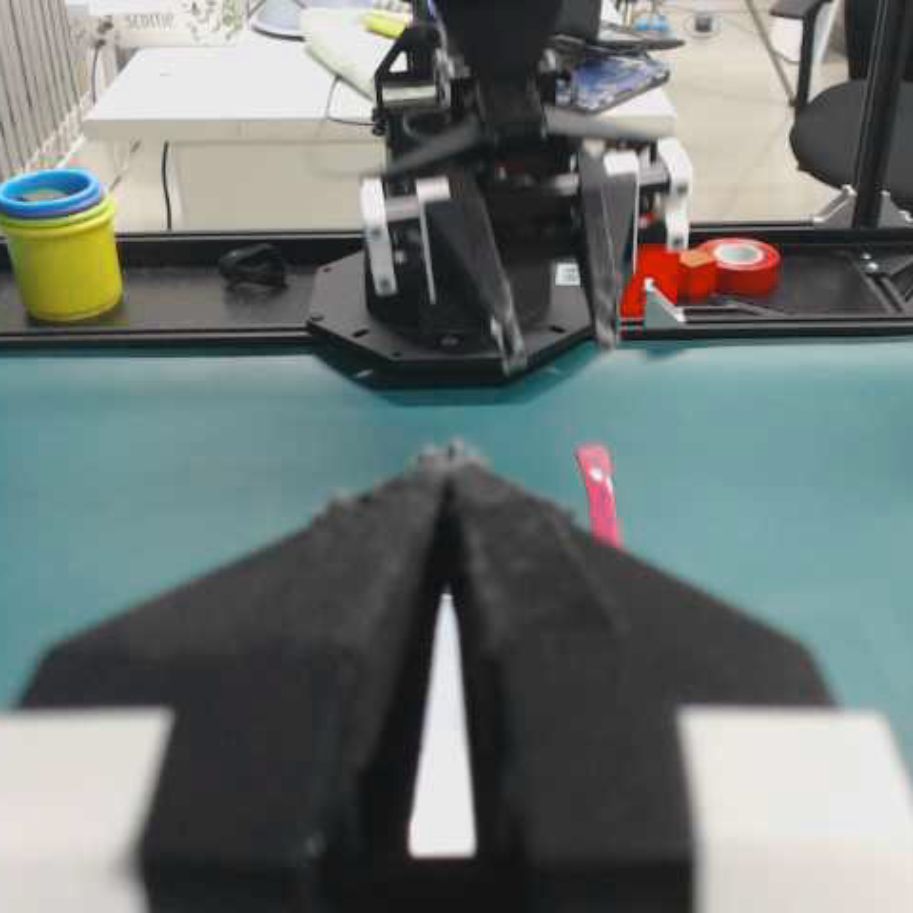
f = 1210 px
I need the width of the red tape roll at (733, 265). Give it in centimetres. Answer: approx. 5 cm
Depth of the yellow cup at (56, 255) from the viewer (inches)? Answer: approx. 32 in
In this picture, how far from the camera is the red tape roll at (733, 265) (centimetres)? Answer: approx. 87 cm
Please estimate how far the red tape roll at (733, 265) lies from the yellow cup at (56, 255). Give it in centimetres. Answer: approx. 47 cm
